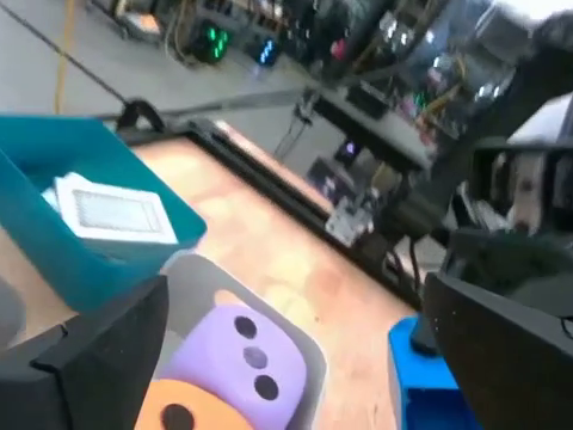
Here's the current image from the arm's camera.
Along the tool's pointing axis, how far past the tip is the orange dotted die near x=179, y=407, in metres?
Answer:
About 0.050 metres
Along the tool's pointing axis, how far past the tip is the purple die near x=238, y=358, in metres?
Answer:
About 0.096 metres
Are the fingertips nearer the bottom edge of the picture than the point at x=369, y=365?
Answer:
No
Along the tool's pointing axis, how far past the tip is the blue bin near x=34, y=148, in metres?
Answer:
About 0.273 metres
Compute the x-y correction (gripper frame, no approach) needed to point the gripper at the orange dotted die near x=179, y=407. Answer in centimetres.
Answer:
4.9 centimetres to the left; 9.8 centimetres down
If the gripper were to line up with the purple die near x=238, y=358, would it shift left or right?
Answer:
Left
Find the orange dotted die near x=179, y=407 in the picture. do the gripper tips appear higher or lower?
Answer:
Higher
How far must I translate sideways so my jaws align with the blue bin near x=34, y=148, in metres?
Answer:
0.228 metres to the left
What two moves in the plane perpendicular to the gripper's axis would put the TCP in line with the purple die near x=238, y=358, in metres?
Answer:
0.023 metres to the left; 0.106 metres down
